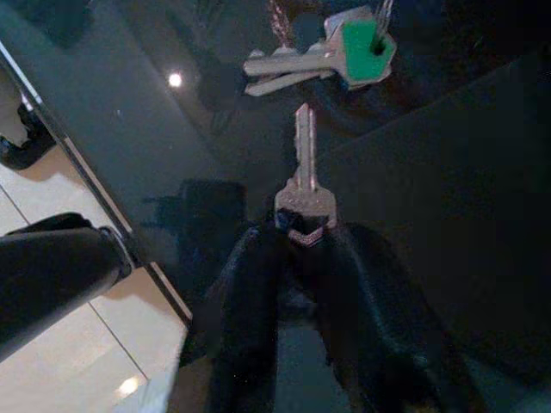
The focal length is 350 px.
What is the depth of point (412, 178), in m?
0.13
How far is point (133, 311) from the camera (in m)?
0.79
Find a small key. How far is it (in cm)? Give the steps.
Position in the image: (303, 197)
Endpoints: (295, 113), (309, 245)
Size in the image = √((309 − 295)² + (245 − 113)²) = 133 px
True size ≈ 4.5 cm
Distance = focal length × true size / size in the image = 350 × 4.5 / 133 = 11.8 cm
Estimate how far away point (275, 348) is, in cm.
6.1
